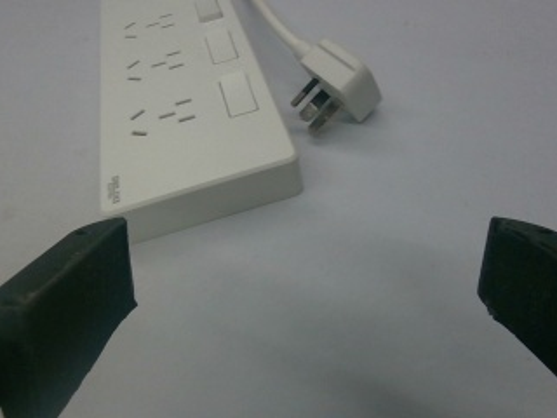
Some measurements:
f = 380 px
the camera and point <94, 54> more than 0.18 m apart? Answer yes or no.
Yes
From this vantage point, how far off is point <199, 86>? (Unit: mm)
Relative to the camera, point <199, 86> sits at a depth of 191 mm.
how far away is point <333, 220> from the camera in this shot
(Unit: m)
Along the camera's viewing axis, point <333, 220> is 0.166 m out.
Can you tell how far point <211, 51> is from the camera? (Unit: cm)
The distance from the camera to point <211, 51> is 20.6 cm.
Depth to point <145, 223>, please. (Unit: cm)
From where the picture was taken, point <145, 223> is about 16.3 cm away.
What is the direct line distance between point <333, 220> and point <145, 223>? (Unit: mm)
A string stretched from point <333, 220> to point <145, 223> would measure 82 mm.
